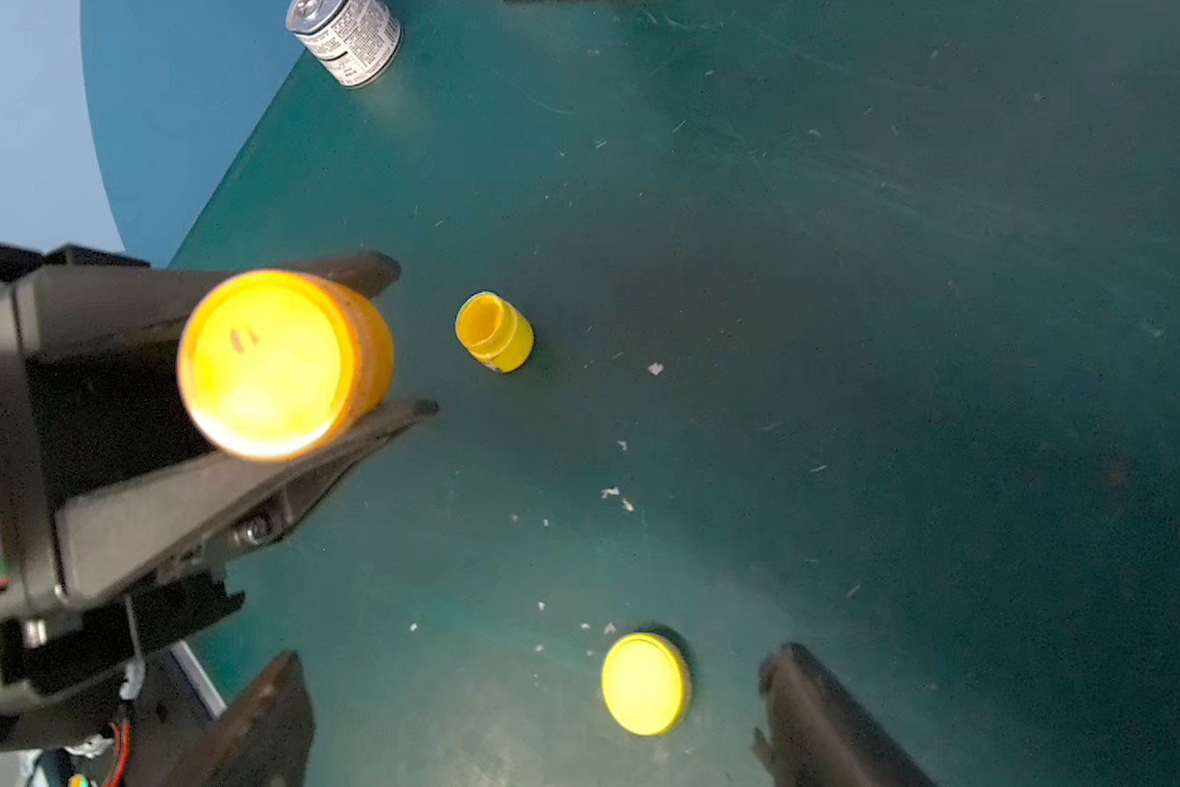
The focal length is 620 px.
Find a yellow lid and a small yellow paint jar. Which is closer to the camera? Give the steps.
Yellow lid: pixel (642, 668), depth ~ 24.9 cm
Small yellow paint jar: pixel (496, 333), depth ~ 32.2 cm
Comparison: 24.9 < 32.2
Closer to the camera: yellow lid
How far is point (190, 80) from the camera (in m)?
0.577
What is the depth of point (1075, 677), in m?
0.197
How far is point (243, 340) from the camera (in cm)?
11.4
